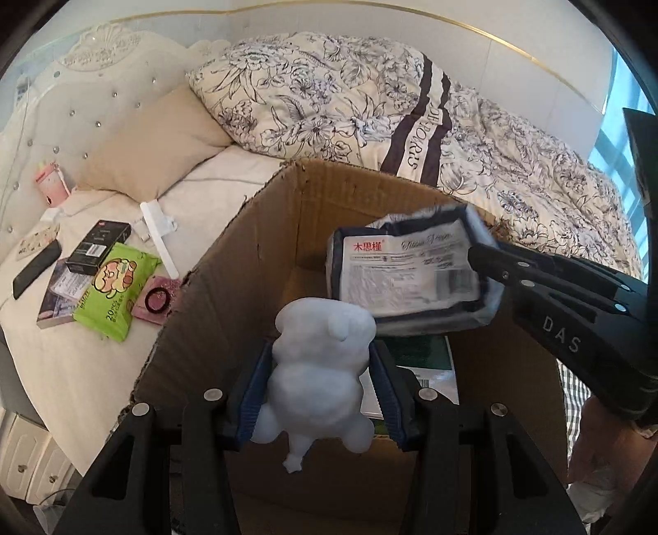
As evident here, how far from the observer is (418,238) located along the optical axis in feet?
0.57

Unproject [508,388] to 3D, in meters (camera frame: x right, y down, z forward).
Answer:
(0.146, 0.082, 0.142)

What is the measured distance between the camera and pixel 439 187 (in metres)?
0.44

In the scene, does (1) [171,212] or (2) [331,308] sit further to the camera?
(1) [171,212]

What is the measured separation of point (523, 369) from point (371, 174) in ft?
0.67

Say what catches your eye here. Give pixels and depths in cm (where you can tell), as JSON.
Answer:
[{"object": "open cardboard box", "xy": [230, 263], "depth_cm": 15.0}, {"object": "pale blue-white animal figurine", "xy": [324, 366], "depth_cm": 9.5}, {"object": "phone", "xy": [37, 268]}, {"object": "tissue pack", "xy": [411, 271], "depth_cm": 16.5}, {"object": "black box", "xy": [98, 243]}, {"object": "green-and-white carton", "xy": [423, 353], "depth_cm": 17.7}]

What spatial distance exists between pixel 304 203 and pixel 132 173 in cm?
42.6

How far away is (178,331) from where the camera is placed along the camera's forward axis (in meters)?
0.10

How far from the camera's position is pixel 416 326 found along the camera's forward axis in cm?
14.7

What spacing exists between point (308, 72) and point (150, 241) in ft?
1.86

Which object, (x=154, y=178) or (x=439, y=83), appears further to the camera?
(x=439, y=83)

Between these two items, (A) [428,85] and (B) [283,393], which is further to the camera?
(A) [428,85]

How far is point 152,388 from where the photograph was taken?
0.277 feet

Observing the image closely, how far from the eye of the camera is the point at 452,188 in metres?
0.43

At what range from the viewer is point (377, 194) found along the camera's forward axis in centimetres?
22.1

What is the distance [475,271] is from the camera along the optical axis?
137mm

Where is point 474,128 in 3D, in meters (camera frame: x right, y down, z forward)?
(0.506, -0.502, 0.596)

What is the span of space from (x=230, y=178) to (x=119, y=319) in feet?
1.19
